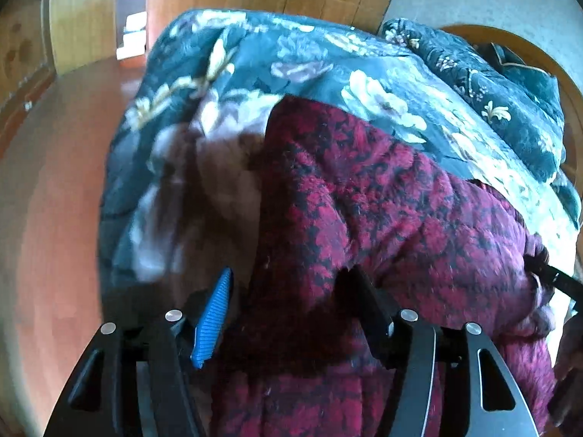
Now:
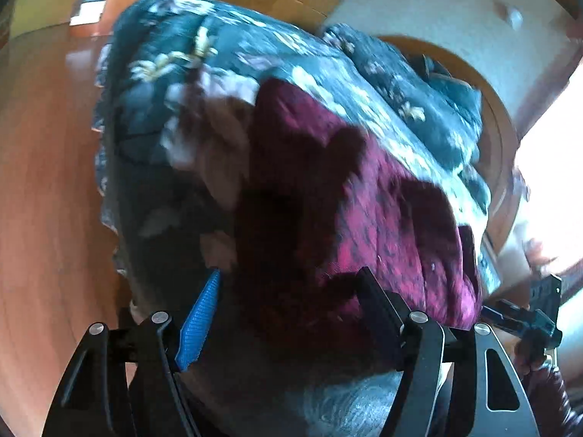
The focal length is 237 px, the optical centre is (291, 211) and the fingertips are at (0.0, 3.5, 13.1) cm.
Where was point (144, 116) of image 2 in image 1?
[121, 184]
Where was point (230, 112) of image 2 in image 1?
[240, 161]
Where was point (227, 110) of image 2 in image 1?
[234, 159]
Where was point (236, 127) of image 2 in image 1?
[247, 189]
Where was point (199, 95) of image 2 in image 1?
[190, 142]
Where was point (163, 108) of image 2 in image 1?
[144, 170]
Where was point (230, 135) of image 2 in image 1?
[233, 202]
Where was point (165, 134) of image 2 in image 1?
[136, 215]
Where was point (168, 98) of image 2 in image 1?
[153, 152]
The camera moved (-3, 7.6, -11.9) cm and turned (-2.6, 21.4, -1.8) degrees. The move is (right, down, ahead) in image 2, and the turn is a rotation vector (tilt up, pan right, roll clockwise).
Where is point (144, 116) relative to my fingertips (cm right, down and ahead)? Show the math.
Same point in image 1: (121, 184)
Lens distortion: large, but it has little effect on this depth
Corrected for the turn = (121, 184) rotated by (2.6, -21.4, 1.8) degrees = (-76, 147)
Shift in x = -76 - 144 = -220 px
Pixels from centre = -76 - 291 = -367 px
Depth = (focal length · move right - pixels from centre · move ahead) / shift = (237 · (-3) - (-367) · (-11.9)) / (-220) = (-711 - 4367.3) / (-220) = -5078.3 / (-220) = 23.1 cm
Right of the camera ≈ -18.0 cm
Down from the camera ≈ -11.7 cm
Offset = (right, down, depth) - fingertips = (-18.0, -11.7, 23.1) - (0.0, 3.5, 13.1) = (-18.0, -15.2, 10.0) cm
Between the fingers? no
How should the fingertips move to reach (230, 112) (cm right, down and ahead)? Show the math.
Same point in image 1: (240, 161)
Lens distortion: small
Corrected for the turn = (240, 161) rotated by (2.6, -21.4, 1.8) degrees = (135, 136)
Shift in x = 135 - 230 = -95 px
Pixels from centre = 135 - 291 = -156 px
Depth = (focal length · move right - pixels from centre · move ahead) / shift = (237 · (-3) - (-156) · (-11.9)) / (-95) = (-711 - 1856.4) / (-95) = -2567.4 / (-95) = 27.0 cm
Right of the camera ≈ -7.5 cm
Down from the camera ≈ -12.4 cm
Offset = (right, down, depth) - fingertips = (-7.5, -12.4, 27.0) - (0.0, 3.5, 13.1) = (-7.5, -15.9, 13.9) cm
Between the fingers? no
